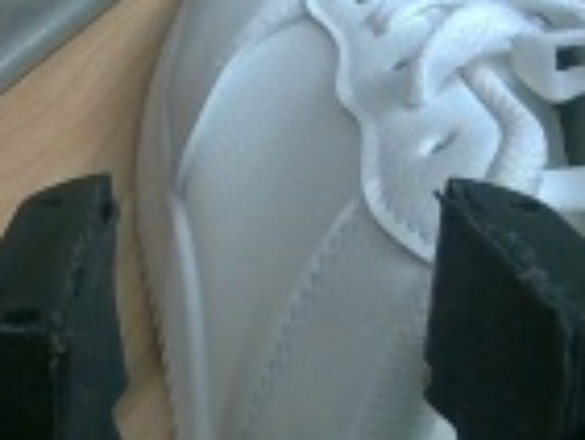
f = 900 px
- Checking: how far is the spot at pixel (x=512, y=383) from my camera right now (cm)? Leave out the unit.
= 8.3
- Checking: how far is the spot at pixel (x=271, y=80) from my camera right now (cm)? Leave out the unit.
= 17.8
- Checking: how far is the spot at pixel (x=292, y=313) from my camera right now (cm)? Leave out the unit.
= 13.4
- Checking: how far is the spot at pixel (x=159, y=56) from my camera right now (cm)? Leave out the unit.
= 25.8
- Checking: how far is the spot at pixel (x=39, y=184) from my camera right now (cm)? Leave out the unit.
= 22.0
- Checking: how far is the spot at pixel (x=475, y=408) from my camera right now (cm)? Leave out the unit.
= 9.0
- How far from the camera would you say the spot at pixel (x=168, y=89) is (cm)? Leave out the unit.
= 21.9
